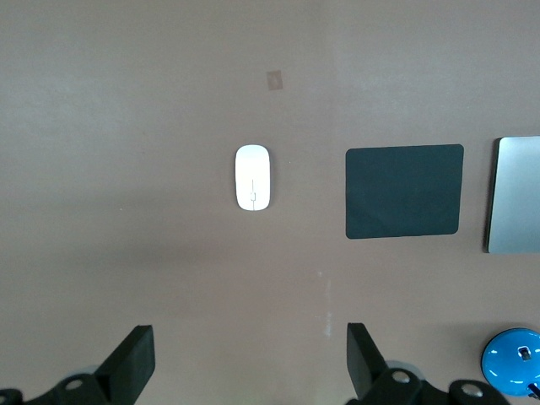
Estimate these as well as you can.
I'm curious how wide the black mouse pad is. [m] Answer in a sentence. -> Edge to edge, the black mouse pad spans 0.204m.
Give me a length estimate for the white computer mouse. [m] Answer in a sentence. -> In real life, the white computer mouse is about 0.113m long.
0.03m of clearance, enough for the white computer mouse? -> nope
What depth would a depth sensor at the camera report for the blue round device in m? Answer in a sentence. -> Seen from the camera, the blue round device lies at a depth of 0.634m.
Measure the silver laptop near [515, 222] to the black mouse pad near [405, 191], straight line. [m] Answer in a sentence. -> From the silver laptop near [515, 222] to the black mouse pad near [405, 191] it is 0.216m.
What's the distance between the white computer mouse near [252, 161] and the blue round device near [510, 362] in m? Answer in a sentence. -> The Euclidean distance from the white computer mouse near [252, 161] to the blue round device near [510, 362] measures 0.632m.
